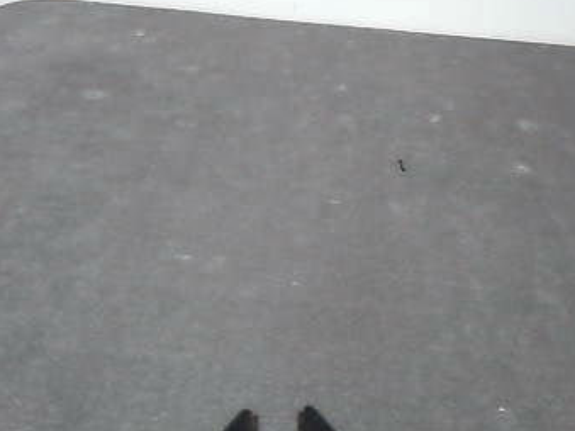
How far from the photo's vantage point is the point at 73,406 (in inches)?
11.16

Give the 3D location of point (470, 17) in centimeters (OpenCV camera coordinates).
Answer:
(16.6, -17.9, 71.0)

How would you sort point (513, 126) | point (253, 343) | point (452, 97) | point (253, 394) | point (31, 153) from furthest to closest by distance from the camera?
1. point (452, 97)
2. point (513, 126)
3. point (31, 153)
4. point (253, 343)
5. point (253, 394)

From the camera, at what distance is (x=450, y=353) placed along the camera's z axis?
1.073ft

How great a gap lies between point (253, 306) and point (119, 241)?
0.082 meters

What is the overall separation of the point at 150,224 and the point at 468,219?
17.4 centimetres

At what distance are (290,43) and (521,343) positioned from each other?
15.76 inches

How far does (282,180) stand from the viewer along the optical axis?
17.71 inches

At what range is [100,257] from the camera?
36.9 centimetres

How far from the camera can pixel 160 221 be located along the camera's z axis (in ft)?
1.317

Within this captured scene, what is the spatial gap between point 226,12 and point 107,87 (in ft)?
0.674

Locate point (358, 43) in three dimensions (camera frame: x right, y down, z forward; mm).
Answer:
(62, -150, 680)

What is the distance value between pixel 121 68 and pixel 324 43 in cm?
18.5

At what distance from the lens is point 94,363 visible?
304 millimetres

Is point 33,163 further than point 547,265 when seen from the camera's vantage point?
Yes

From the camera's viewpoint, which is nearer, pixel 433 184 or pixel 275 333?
pixel 275 333

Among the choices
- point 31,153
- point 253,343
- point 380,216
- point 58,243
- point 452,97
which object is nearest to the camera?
point 253,343

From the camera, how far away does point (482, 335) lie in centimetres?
33.9

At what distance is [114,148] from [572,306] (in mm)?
275

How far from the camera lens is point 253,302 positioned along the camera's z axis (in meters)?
0.346

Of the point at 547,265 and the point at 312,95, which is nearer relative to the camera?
the point at 547,265

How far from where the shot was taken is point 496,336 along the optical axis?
33.9 centimetres

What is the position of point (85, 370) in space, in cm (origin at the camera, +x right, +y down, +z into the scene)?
(-7.9, 6.1, 30.0)
